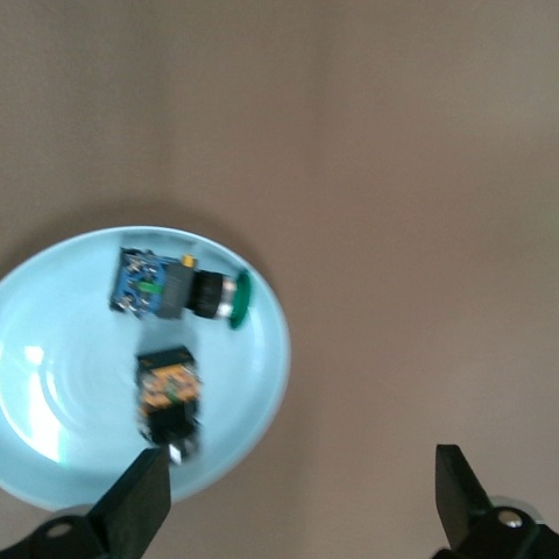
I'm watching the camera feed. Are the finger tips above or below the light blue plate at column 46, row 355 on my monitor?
The finger tips appear below the light blue plate at column 46, row 355 in the picture.
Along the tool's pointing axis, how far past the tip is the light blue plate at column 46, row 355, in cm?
Roughly 9.9 centimeters ahead of the tips.
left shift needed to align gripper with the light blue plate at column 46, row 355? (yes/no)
Yes.
